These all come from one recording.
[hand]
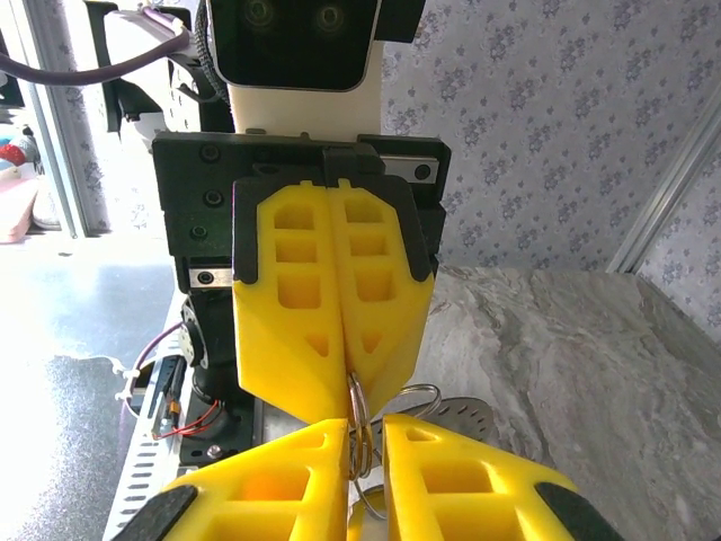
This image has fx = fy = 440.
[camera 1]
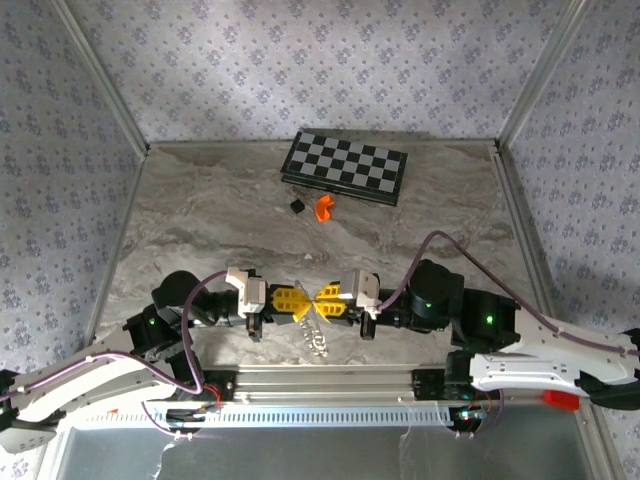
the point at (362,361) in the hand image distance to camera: 9.9 cm
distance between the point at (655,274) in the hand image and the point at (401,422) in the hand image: 96.0 cm
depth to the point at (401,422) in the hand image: 8.7 cm
